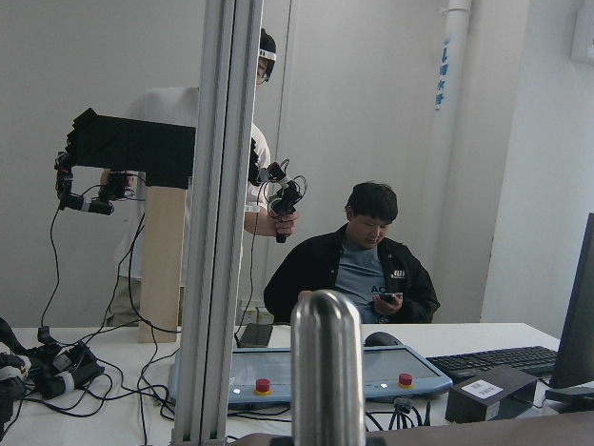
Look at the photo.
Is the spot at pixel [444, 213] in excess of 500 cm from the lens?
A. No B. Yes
A.
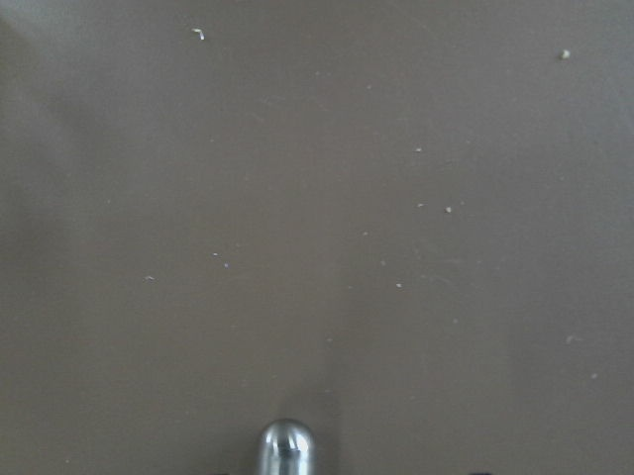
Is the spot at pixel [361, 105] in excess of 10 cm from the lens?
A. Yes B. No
A.
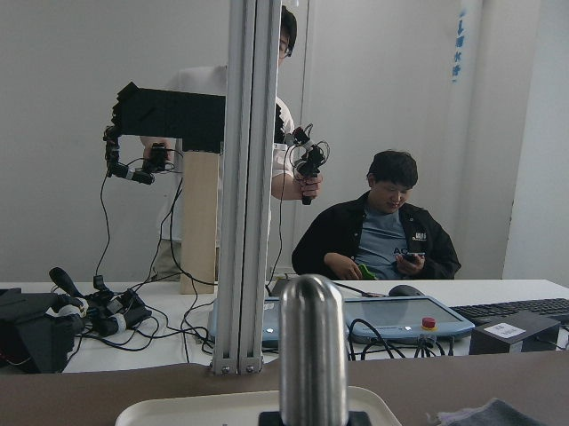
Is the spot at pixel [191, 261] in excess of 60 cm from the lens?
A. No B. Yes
B.
